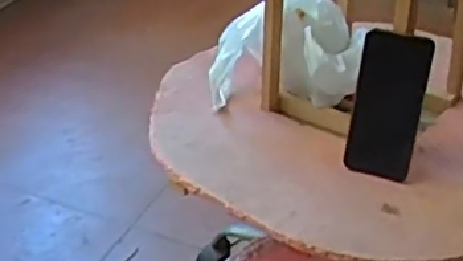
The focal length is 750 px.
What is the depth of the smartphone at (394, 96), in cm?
82.9
